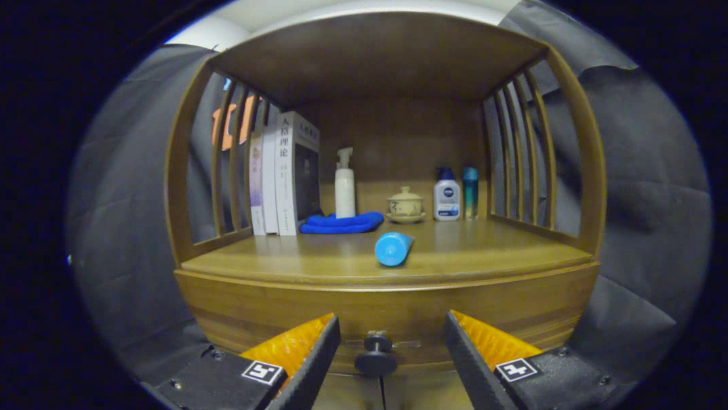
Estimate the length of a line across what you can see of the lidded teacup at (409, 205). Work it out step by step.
True size ≈ 7.4 cm
Edge pixels: (388, 205), (423, 205)
Size in pixels = 423 − 388 = 35 px
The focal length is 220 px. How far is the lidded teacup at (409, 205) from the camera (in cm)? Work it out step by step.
Depth = focal length × true size ÷ size in pixels = 220 × 7.4 ÷ 35 = 46.5 cm
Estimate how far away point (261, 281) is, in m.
0.179
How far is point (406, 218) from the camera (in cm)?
45.1
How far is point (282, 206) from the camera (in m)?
0.358
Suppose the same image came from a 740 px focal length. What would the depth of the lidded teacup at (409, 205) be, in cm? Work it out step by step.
Depth = focal length × true size ÷ size in pixels = 740 × 7.4 ÷ 35 = 156.5 cm
